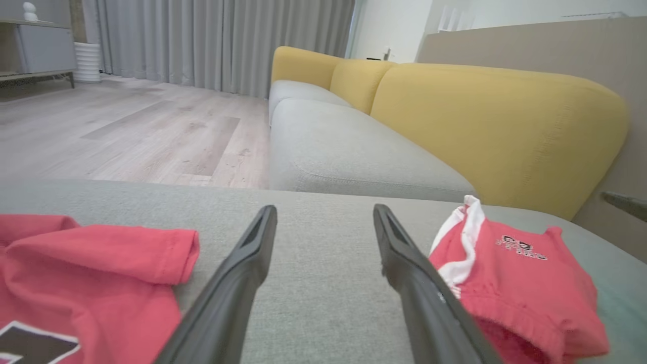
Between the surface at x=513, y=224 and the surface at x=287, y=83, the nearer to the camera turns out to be the surface at x=513, y=224.
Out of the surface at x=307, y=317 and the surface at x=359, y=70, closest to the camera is the surface at x=307, y=317.
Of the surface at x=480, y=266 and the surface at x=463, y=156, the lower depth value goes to the surface at x=480, y=266.
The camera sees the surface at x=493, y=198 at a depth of 0.705 m.
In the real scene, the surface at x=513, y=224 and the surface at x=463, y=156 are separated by 0.442 m, point to point.
